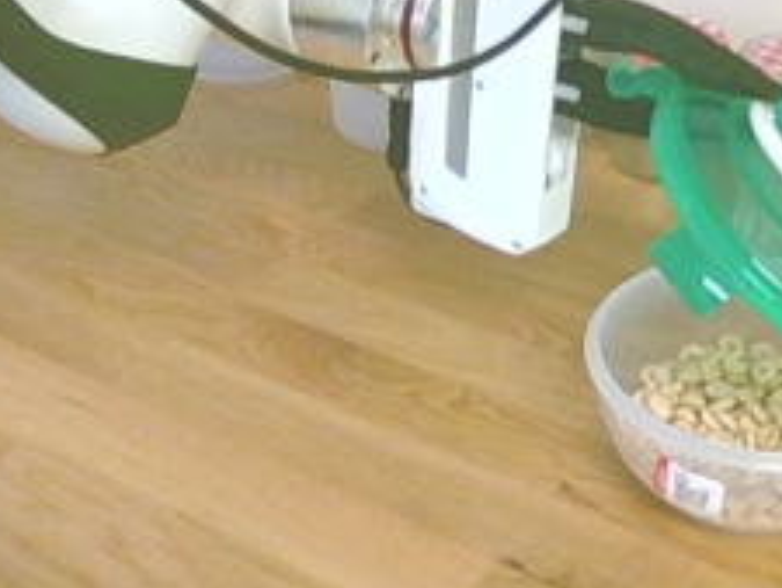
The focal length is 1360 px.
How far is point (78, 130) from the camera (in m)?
0.562
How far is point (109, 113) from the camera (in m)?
0.556
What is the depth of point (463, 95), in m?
0.620
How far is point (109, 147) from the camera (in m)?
0.577
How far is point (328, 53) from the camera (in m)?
0.625
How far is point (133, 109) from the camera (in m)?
0.561
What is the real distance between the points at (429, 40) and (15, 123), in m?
0.182
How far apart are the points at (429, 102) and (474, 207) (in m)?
0.053
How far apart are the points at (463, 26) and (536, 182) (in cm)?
7.8
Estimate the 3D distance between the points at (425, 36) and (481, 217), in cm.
8.9
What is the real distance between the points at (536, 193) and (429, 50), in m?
0.081
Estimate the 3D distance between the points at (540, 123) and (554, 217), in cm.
5.8
